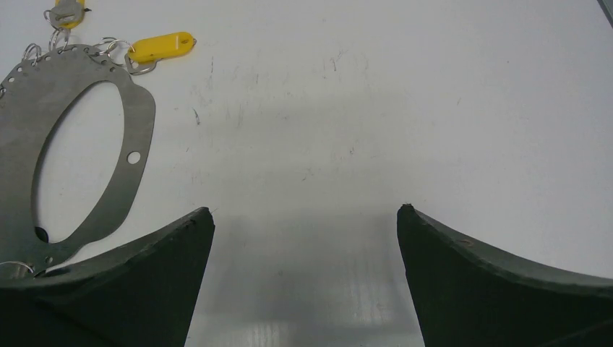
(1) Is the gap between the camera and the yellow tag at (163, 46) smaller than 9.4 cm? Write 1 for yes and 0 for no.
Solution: 0
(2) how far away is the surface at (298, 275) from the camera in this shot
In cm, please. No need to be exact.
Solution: 17 cm.
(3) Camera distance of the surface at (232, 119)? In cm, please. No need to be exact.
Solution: 21 cm.
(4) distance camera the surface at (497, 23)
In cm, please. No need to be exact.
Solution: 23 cm.
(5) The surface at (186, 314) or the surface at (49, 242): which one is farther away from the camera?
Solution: The surface at (49, 242).
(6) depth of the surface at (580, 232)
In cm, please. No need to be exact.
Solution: 17 cm.
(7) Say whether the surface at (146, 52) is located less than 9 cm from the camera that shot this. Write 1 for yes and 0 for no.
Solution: 0
